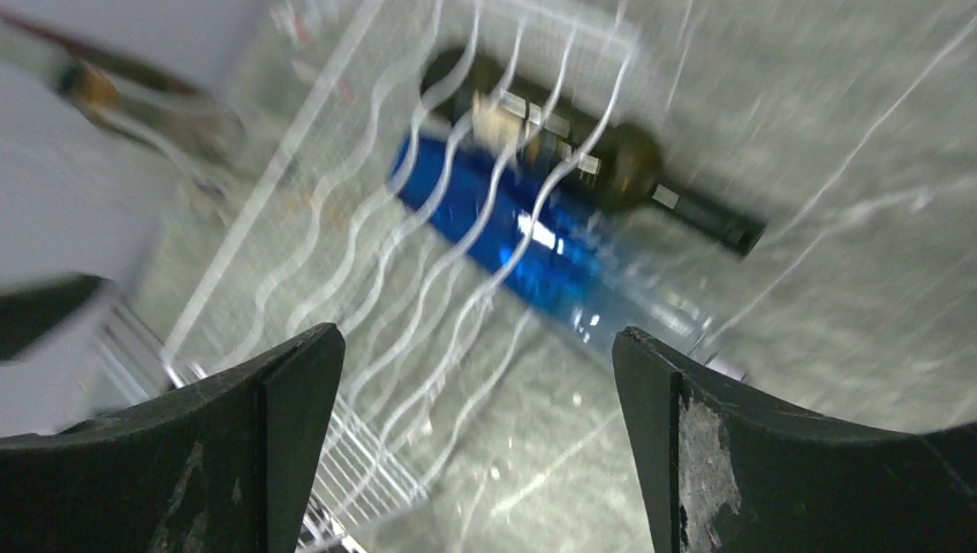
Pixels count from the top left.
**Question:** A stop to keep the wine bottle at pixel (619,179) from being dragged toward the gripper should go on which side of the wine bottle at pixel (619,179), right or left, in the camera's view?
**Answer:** left

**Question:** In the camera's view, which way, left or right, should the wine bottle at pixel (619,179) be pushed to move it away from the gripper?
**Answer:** right

